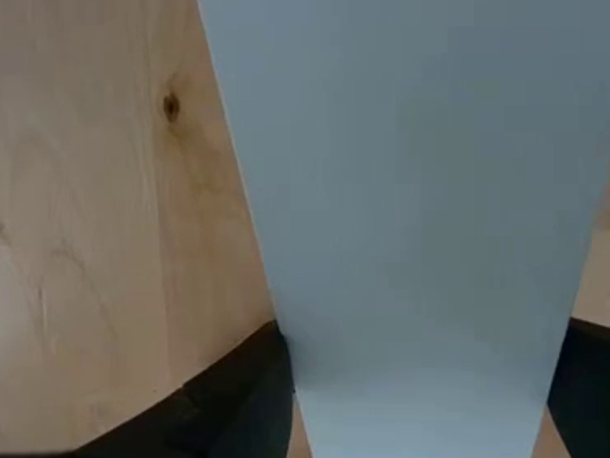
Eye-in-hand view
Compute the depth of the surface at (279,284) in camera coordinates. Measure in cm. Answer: ~8.9 centimeters
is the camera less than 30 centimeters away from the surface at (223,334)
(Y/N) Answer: Y
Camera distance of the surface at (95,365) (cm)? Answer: ~18.7 centimeters
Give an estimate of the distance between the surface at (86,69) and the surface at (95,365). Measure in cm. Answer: ~10.6 centimeters
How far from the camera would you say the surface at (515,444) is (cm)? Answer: ~10.4 centimeters
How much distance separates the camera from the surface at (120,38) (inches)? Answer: ~4.6 inches
